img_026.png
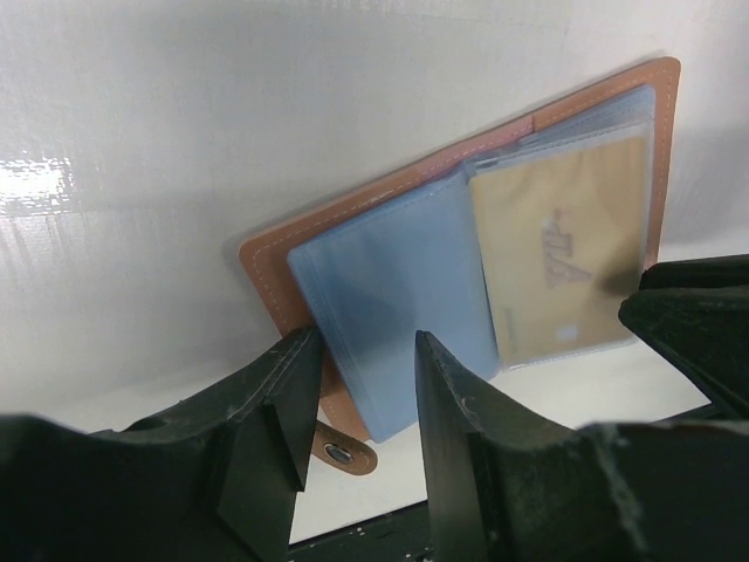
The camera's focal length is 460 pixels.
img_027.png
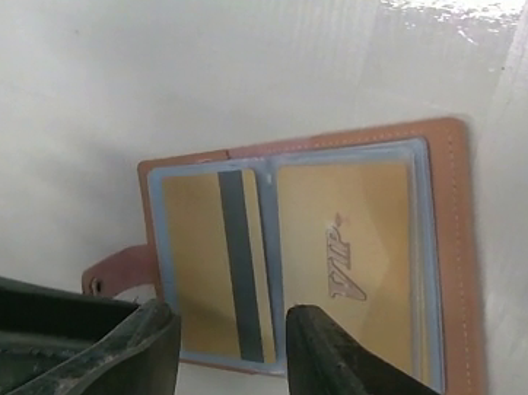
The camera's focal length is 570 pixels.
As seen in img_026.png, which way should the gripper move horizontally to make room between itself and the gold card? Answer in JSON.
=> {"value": "left"}
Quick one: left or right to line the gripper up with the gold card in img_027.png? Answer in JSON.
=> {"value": "right"}
